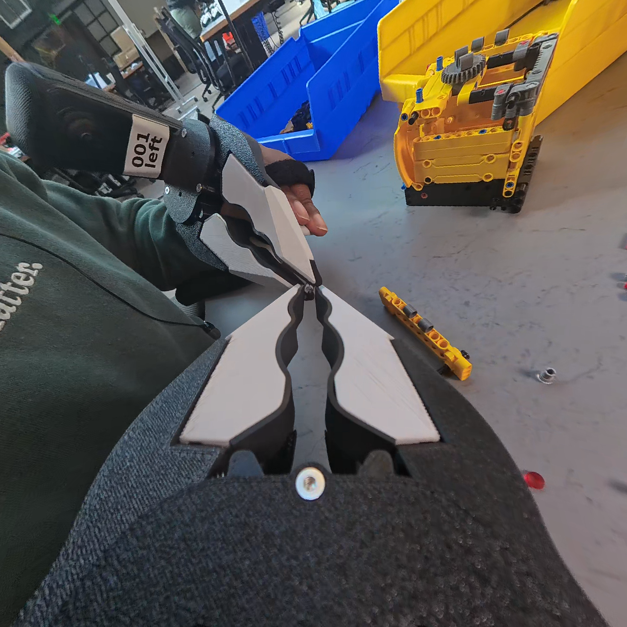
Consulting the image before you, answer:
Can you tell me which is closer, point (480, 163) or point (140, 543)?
point (140, 543)

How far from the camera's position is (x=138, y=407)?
18.8 cm

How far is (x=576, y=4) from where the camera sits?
0.624ft

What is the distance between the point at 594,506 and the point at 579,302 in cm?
12.1

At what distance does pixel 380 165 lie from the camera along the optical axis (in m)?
0.353

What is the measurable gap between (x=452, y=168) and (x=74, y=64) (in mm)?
6669

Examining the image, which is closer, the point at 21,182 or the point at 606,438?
the point at 606,438

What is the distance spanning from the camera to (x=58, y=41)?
13.659 feet

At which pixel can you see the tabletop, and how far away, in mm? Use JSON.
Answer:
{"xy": [441, 254], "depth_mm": 242}

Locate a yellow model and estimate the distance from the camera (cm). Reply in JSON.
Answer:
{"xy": [468, 136], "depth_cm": 20.1}

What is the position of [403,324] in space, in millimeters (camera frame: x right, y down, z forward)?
(75, 9, 219)

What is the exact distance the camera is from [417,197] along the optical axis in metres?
0.276

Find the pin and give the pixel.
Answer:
[308,289]

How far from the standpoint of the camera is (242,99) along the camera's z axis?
1.547 ft

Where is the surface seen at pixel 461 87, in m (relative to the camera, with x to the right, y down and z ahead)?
(0.112, -0.170, 0.199)

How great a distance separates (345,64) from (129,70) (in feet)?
19.370

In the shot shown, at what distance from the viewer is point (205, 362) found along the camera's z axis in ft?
0.280

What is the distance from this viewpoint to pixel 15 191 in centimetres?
22.0

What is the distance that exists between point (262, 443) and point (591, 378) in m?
0.198

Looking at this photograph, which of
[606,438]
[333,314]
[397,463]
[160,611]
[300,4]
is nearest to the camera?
[160,611]
